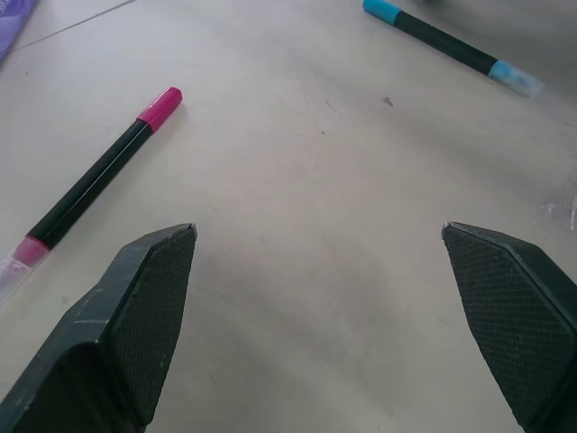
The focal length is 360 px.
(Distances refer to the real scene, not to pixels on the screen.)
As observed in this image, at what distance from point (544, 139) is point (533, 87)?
4.8 centimetres

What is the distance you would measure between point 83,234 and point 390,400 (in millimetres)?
151

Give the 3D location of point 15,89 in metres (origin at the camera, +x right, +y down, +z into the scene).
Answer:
(-0.167, -0.078, 0.215)

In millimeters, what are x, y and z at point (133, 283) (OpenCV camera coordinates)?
(-28, 12, 65)

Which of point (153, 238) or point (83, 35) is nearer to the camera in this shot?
point (153, 238)

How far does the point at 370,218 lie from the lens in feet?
0.575

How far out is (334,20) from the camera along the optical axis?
0.266 metres

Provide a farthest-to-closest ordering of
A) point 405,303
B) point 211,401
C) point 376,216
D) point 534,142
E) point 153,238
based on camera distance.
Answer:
1. point 534,142
2. point 376,216
3. point 405,303
4. point 211,401
5. point 153,238

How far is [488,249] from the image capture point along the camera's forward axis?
79 millimetres

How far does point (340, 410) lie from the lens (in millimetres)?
131

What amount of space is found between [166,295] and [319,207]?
111mm

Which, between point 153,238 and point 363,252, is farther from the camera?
point 363,252

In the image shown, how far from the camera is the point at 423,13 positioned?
275 mm

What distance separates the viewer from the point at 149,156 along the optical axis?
192mm

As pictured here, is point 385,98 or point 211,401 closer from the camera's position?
point 211,401

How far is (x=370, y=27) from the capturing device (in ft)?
0.863

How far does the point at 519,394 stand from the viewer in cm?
6.8

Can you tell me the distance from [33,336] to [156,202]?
2.95 inches

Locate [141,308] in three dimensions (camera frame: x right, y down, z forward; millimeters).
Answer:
(-27, 17, 66)

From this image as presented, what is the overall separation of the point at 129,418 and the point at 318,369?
88 mm

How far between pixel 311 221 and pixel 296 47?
141 millimetres

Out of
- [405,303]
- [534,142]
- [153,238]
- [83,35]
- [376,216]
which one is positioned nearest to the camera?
[153,238]

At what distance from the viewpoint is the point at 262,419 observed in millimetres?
128
